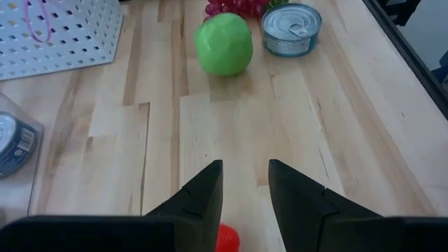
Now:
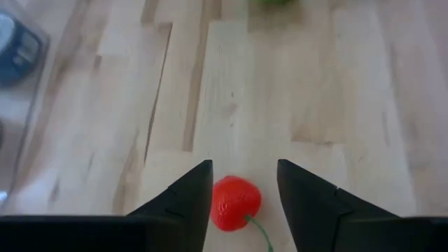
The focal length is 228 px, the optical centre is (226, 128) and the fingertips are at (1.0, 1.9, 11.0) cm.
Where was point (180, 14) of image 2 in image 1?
[155, 95]
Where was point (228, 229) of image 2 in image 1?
out of view
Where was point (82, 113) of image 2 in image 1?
[80, 189]
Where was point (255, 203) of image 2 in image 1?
[235, 243]
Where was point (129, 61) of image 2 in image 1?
[117, 138]
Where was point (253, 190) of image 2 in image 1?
[231, 232]
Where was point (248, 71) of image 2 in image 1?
[216, 134]
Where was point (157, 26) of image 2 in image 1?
[138, 106]
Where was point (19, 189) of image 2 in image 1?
out of view
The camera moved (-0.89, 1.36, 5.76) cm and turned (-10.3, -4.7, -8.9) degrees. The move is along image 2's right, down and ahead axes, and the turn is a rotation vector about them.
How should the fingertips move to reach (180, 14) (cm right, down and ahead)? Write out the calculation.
In image 1: (155, 95)
Lens distortion: small
Without the rotation = (155, 95) rotated by (10.3, 4.7, 8.9) degrees = (181, 43)
Parallax in y = 43 - 14 = 29 px
Pixels from centre = 43 - 128 = -85 px
Depth = (focal length * move down - pixels from centre * move ahead) / parallax = (228 * 1.36 - (-85) * 5.76) / 29 = (310.08 - (-489.6)) / 29 = 799.68 / 29 = 27.6 cm
Right of the camera = (x - centre x) * depth / focal length = (180 - 226) * 27.6 / 228 = -5.6 cm
Down from the camera = (y - centre y) * depth / focal length = (14 - 128) * 27.6 / 228 = -13.8 cm
Offset = (right, down, depth) - fingertips = (-5.6, -13.8, 27.6) - (1.0, 1.9, 11.0) = (-6.6, -15.7, 16.6) cm
Between the fingers? no
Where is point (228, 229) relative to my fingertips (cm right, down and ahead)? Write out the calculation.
In image 1: out of view, so can't triangulate
Depth by eye ≈ 15.7 cm
Right of the camera ≈ 0.2 cm
Down from the camera ≈ 7.1 cm
Offset = (right, down, depth) - fingertips = (0.2, 7.1, 15.7) - (1.0, 1.9, 11.0) = (-0.8, 5.2, 4.7) cm
Between the fingers? no
